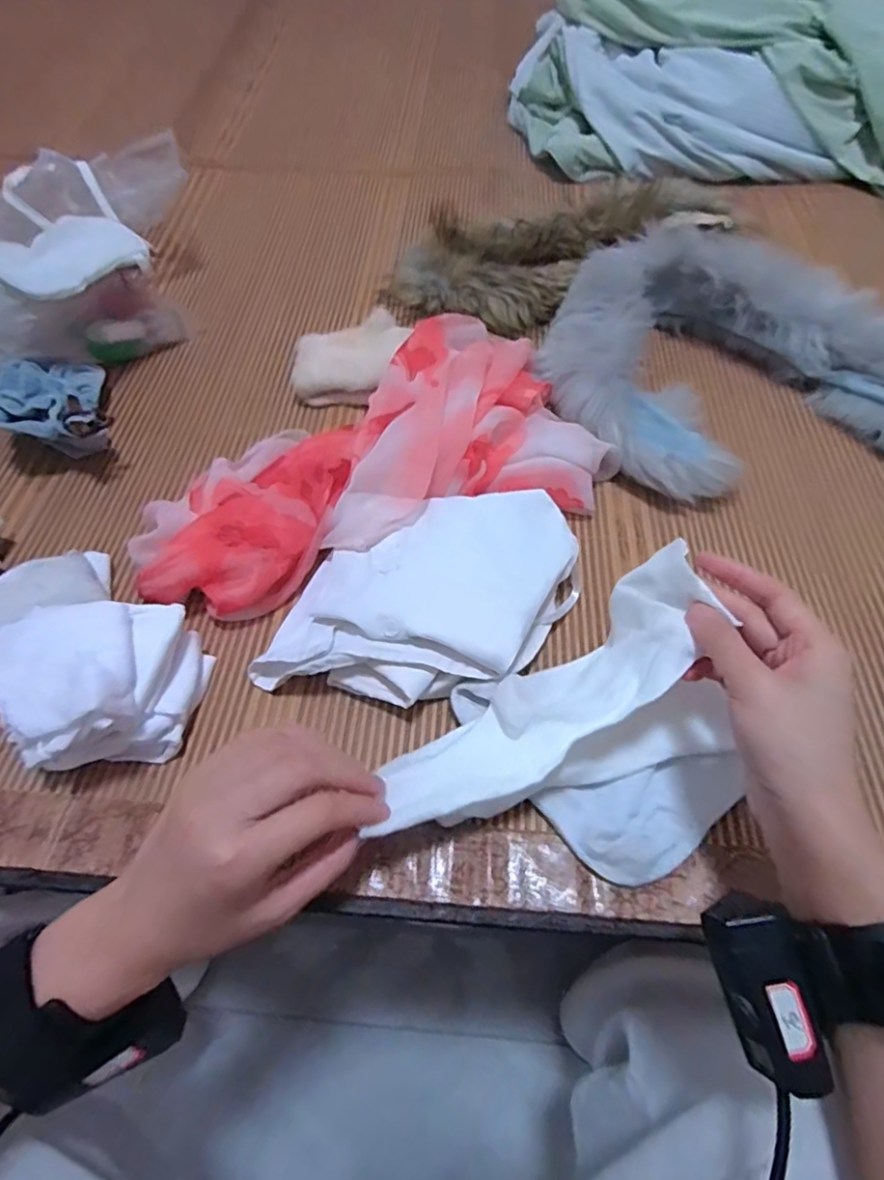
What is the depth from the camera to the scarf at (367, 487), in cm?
49.7
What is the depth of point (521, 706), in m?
0.317
